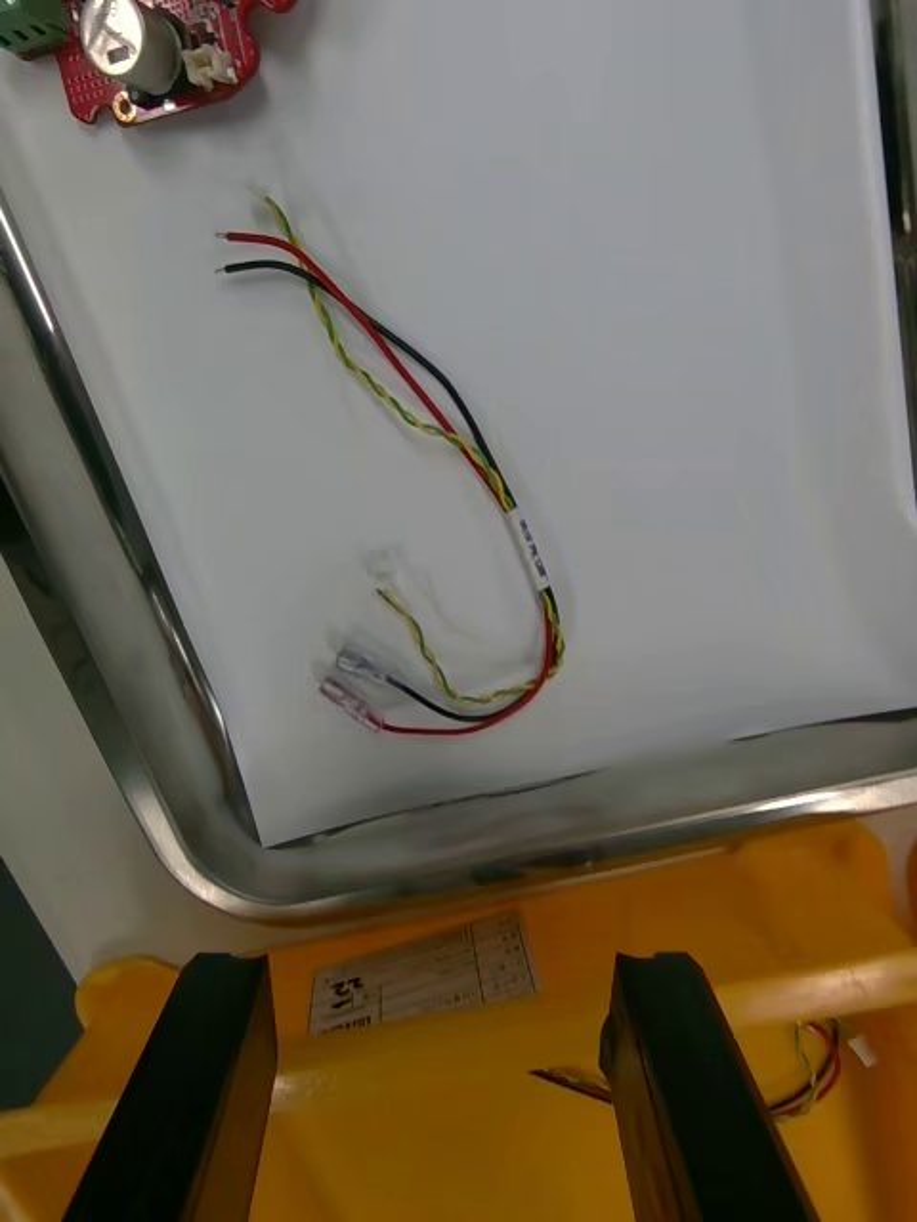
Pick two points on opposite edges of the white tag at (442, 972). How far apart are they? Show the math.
Real size ≈ 7.1 cm
Edges: (313, 1005), (526, 952)
Apparent size = √((526 - 313)² + (1005 - 952)²) = 219 px
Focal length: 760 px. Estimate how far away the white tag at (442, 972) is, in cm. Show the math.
Distance from the camera = focal length × real size / apparent size = 760 × 7.1 / 219 = 24.6 cm
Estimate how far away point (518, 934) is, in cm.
24.3
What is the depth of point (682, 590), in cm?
21.4
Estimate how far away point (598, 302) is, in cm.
19.0
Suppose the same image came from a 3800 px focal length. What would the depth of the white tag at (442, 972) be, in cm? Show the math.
Distance from the camera = focal length × real size / apparent size = 3800 × 7.1 / 219 = 123.2 cm
